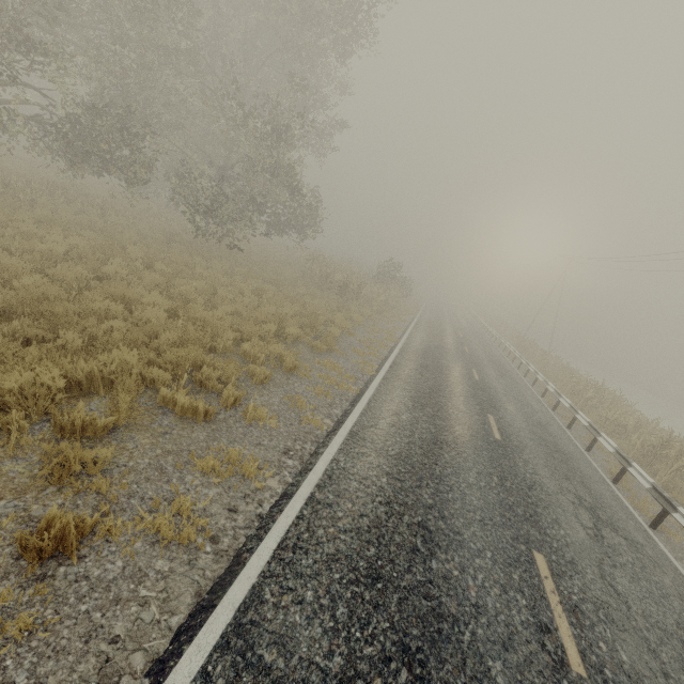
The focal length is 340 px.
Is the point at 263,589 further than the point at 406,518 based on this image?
No

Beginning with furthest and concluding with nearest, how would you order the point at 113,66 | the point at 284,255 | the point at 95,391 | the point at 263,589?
1. the point at 284,255
2. the point at 113,66
3. the point at 95,391
4. the point at 263,589

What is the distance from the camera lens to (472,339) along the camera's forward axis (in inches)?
1065

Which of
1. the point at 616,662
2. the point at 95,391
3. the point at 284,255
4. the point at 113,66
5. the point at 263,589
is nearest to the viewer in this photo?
the point at 263,589

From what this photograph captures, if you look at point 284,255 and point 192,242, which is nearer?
point 192,242

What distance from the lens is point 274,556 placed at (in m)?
3.76

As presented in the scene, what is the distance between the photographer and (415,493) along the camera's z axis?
5.68m

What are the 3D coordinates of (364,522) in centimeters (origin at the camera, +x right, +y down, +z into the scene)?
(31, 246, 468)

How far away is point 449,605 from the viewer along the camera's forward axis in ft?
12.9

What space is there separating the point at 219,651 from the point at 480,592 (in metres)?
3.15

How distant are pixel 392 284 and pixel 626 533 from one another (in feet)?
79.0

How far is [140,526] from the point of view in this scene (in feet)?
11.9

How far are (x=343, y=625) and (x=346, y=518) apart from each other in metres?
1.36

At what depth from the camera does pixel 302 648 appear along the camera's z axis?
9.91 feet

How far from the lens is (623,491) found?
1017cm

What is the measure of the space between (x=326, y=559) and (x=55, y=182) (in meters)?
23.5

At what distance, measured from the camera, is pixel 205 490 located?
14.5 ft

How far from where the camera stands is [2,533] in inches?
123

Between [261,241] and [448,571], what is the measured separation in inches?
1220

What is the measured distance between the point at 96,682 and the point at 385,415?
20.7 feet

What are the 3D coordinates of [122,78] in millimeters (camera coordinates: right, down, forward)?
(-9532, -11434, 14844)

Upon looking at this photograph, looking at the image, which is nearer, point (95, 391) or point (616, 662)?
point (616, 662)
